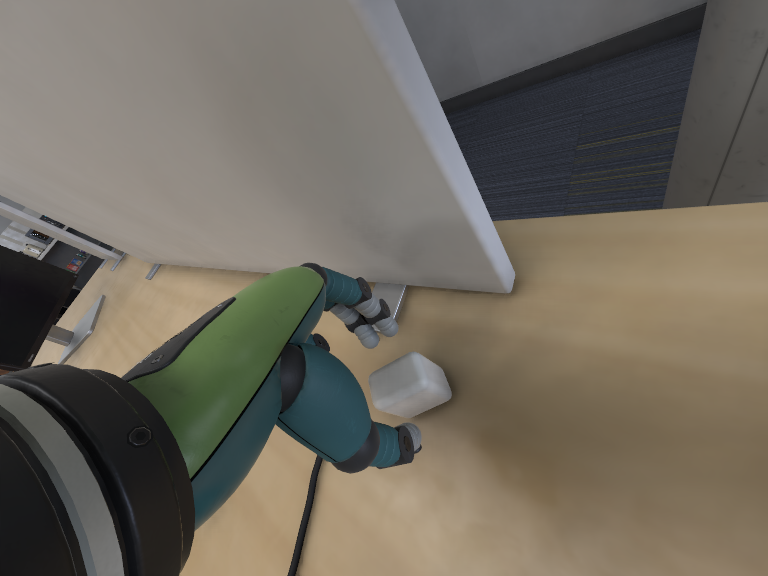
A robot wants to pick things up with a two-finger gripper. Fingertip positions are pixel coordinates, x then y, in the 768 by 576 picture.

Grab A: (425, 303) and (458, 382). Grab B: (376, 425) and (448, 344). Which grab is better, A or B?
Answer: B

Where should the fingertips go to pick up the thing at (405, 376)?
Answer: [[401, 348], [437, 438]]

